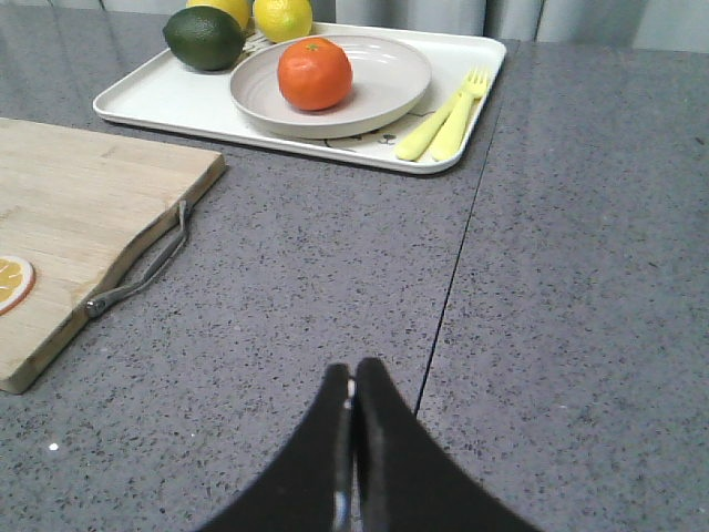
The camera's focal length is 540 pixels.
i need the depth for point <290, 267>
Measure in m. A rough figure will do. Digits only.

0.38

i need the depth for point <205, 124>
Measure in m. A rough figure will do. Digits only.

0.53

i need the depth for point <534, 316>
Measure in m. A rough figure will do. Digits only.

0.34

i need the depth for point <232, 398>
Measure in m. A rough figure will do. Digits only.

0.31

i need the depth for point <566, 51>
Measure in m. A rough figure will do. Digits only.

0.62

